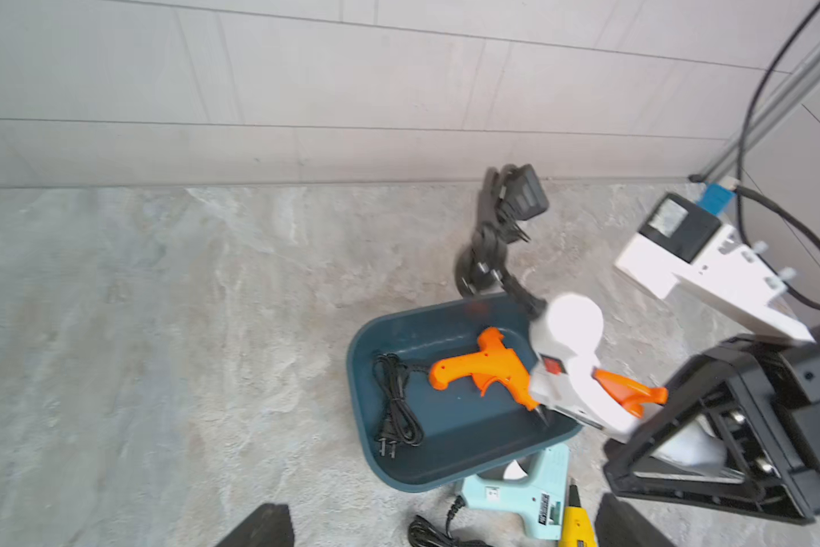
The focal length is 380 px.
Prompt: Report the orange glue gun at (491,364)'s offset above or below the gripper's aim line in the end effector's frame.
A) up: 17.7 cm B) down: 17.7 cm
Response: B)

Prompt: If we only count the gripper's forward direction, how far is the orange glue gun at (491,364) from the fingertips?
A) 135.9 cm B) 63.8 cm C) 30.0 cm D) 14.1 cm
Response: C)

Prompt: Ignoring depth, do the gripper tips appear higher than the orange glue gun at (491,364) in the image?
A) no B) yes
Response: A)

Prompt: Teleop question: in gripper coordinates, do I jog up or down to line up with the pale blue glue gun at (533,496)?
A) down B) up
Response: A)

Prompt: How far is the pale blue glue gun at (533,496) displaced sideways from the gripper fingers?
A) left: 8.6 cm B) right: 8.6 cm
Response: B)

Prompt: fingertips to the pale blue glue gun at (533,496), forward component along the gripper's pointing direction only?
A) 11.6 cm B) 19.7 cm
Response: B)

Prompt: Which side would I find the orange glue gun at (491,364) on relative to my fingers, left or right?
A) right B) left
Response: A)

